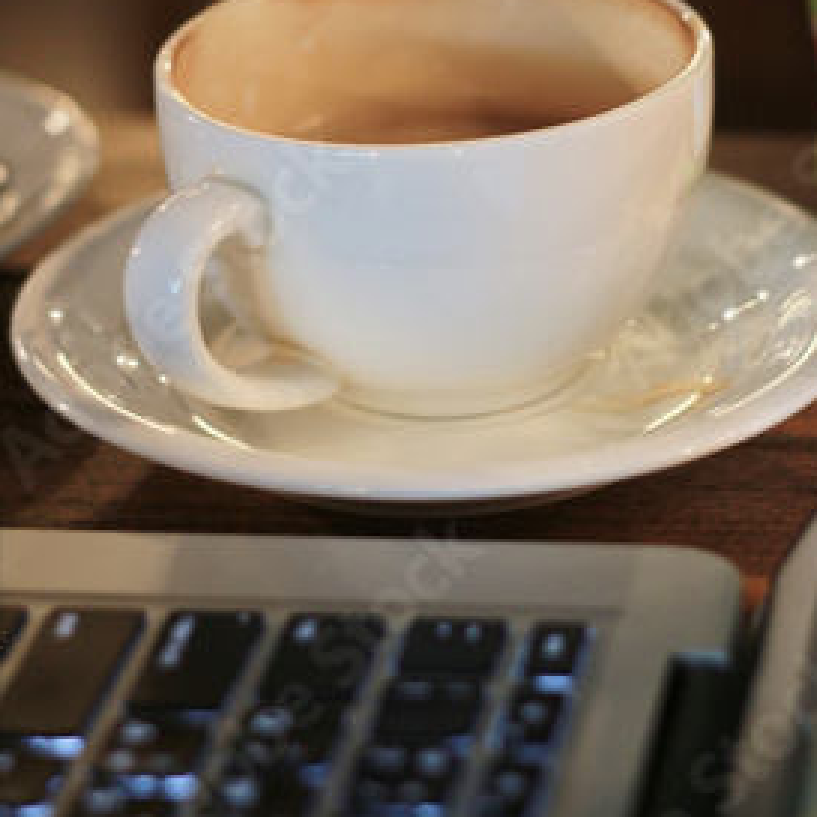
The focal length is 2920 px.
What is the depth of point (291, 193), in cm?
49.2
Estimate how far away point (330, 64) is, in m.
0.556
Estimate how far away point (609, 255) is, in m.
0.501
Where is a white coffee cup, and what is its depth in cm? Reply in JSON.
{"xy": [420, 178], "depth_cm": 48.3}
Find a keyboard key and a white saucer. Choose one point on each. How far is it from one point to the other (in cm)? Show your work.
Keyboard key: at (67, 671), depth ≈ 41.9 cm
White saucer: at (582, 438), depth ≈ 50.8 cm
Gap across the image ≈ 8.1 cm
Depth gap = 50.8 - 41.9 = 8.9 cm
Distance = √(gap across the image² + depth gap²) = √(8.1² + 8.9²) = 12.0 cm
